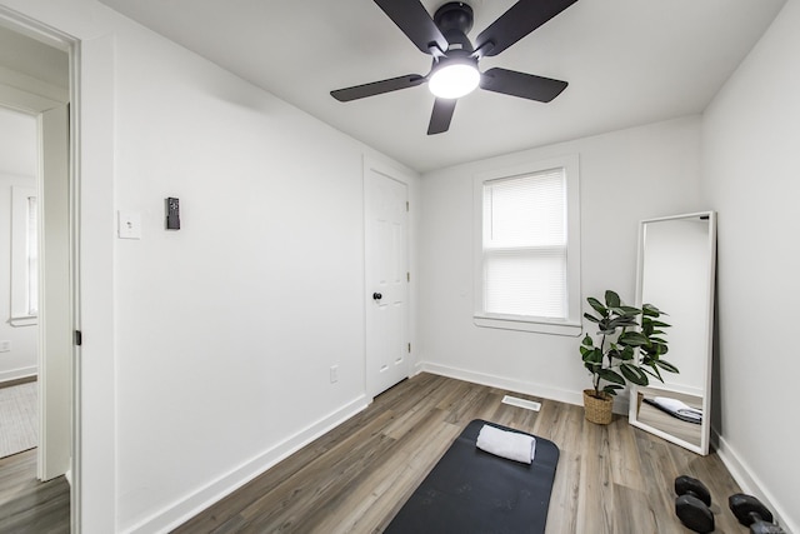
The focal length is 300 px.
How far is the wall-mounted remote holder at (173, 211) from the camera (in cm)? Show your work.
Edge pixels: (173, 197), (173, 230)
Physical size ≈ 16.7 cm
Size in the image = 230 - 197 = 33 px
Distance from the camera = focal length · physical size / size in the image = 300 · 16.7 / 33 = 151.8 cm
